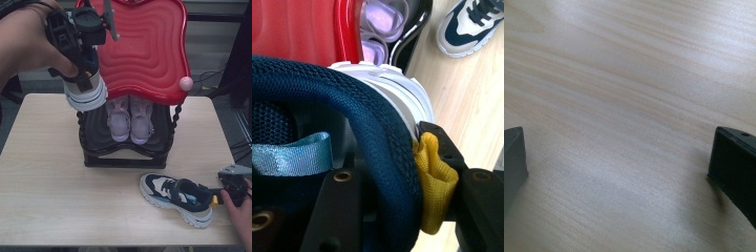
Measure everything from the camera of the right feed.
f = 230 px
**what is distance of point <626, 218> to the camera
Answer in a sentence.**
From the lens, point <626, 218> is about 0.094 meters away.

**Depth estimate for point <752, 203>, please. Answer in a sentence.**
Measured from the camera, point <752, 203> is 0.078 meters away.

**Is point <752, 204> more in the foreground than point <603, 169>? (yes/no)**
yes

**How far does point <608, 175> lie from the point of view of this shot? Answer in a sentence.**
Point <608, 175> appears at a camera distance of 0.102 meters.

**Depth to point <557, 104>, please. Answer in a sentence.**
Point <557, 104> lies at roughly 0.116 meters from the camera.

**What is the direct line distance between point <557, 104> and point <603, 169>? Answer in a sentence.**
The distance separating point <557, 104> and point <603, 169> is roughly 0.042 meters.

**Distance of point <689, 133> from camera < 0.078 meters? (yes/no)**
no

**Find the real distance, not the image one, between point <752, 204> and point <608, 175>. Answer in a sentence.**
Point <608, 175> lies at a distance from point <752, 204> of about 0.053 meters.

